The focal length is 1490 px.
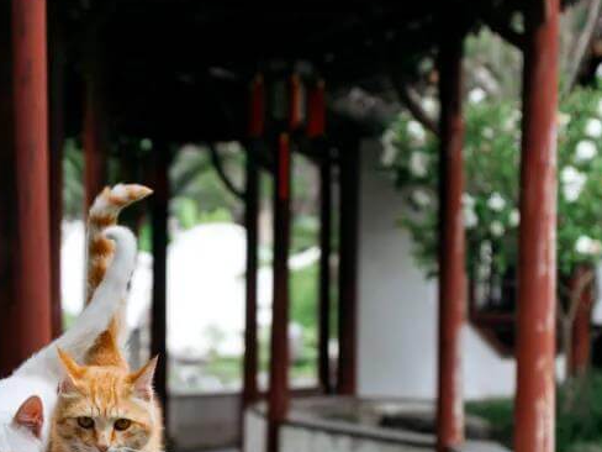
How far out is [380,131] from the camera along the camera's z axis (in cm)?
1406

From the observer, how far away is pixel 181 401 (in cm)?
1557

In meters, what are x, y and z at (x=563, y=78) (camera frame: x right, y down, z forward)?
(2.37, -1.33, 13.51)

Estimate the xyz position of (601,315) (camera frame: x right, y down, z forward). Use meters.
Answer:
(3.25, 0.97, 16.07)

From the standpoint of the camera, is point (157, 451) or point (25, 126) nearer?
point (157, 451)

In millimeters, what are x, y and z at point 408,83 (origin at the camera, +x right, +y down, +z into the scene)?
(896, -1180, 12431)

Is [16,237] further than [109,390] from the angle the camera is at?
Yes

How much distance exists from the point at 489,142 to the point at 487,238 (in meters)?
0.89

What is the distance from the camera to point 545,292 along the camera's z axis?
23.2ft

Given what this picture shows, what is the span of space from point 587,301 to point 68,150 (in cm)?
796

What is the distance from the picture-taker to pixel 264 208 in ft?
110

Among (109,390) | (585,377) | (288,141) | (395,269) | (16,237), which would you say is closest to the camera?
(109,390)

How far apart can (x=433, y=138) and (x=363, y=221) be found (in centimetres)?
288

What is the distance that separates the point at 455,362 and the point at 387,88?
4600 mm

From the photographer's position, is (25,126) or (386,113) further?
(386,113)

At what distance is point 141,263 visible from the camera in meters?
20.6

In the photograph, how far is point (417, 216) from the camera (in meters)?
15.0

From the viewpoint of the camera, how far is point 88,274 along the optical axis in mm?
3572

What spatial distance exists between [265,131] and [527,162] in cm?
321

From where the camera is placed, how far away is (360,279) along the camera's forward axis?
15.7 metres

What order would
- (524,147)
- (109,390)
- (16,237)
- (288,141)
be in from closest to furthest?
(109,390) < (16,237) < (524,147) < (288,141)

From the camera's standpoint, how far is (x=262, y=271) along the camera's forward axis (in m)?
26.4

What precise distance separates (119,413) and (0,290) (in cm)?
177
